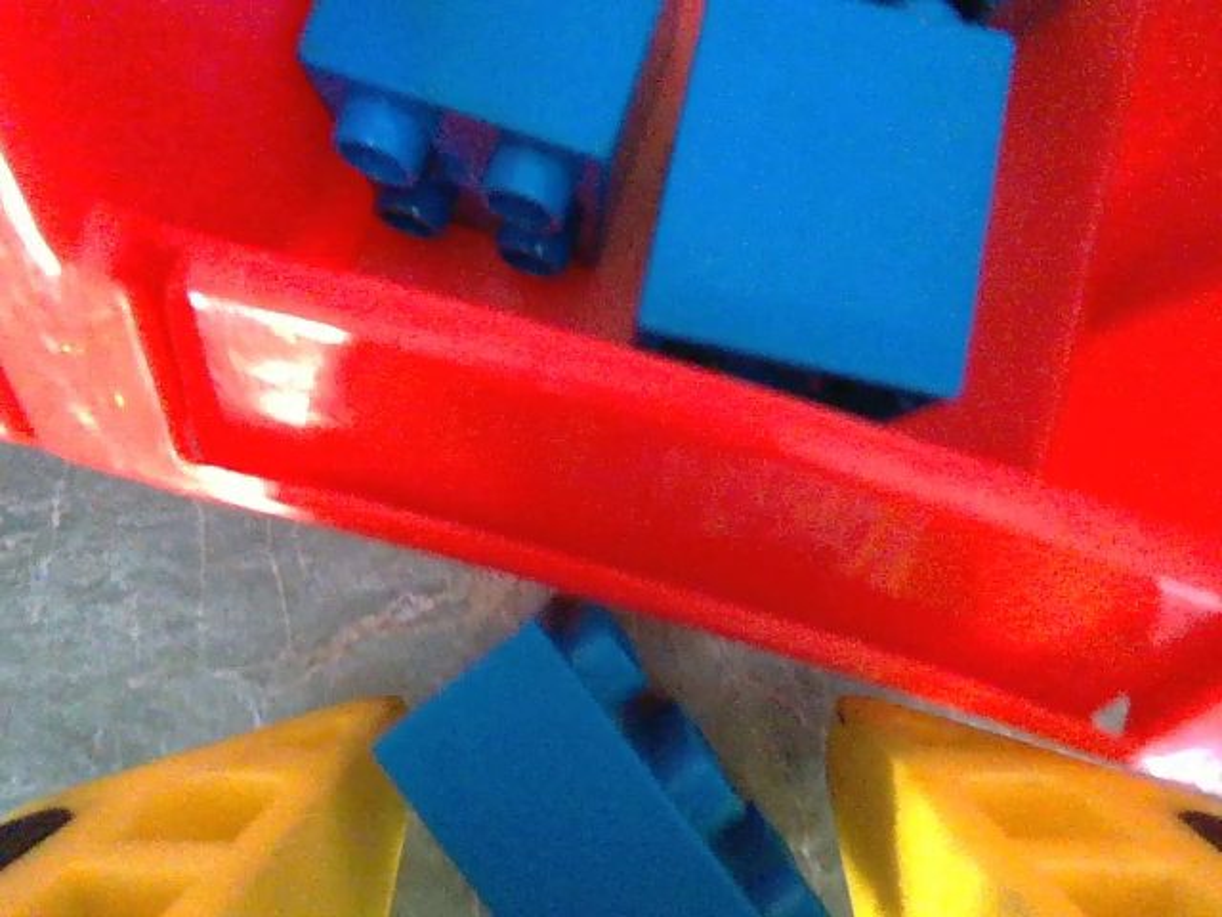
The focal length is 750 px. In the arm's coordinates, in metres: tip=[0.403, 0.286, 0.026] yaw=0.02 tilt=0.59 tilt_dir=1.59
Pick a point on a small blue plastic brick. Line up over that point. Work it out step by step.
Small blue plastic brick: pixel (562, 812)
Going straight down, the gripper lands at: (621, 733)
Offset right in the picture ≈ -0.006 m
Offset up in the picture ≈ -0.001 m
Picture right, in the arm's axes = (cos(yaw), sin(yaw)) = (cos(0.02), sin(0.02)) = (1.000, 0.020)
Picture up, in the arm's axes = (-sin(yaw), cos(yaw)) = (-0.020, 1.000)
Move = offset right × picture right + offset up × picture up = -0.006 × (1.000, 0.020) + (-0.001) × (-0.020, 1.000) = (-0.006, -0.001) m
New position = tip + move = (0.403, 0.286) + (-0.006, -0.001) = (0.397, 0.285) m
Distance to move = √((-0.006)² + (-0.001)²) = 0.006 m
Already lined up (within 0.02 m)? 0.006 < 0.02, so yes
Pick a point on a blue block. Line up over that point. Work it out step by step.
Blue block: pixel (821, 237)
Going straight down, the gripper lands at: (621, 733)
Offset right in the picture ≈ 0.019 m
Offset up in the picture ≈ 0.053 m
Picture right, in the arm's axes = (cos(yaw), sin(yaw)) = (cos(0.02), sin(0.02)) = (1.000, 0.020)
Picture up, in the arm's axes = (-sin(yaw), cos(yaw)) = (-0.020, 1.000)
Move = offset right × picture right + offset up × picture up = 0.019 × (1.000, 0.020) + 0.053 × (-0.020, 1.000) = (0.018, 0.053) m
New position = tip + move = (0.403, 0.286) + (0.018, 0.053) = (0.421, 0.339) m
Distance to move = √(0.018² + 0.053²) = 0.056 m
Already lined up (within 0.02 m)? 0.056 ≥ 0.02, so no
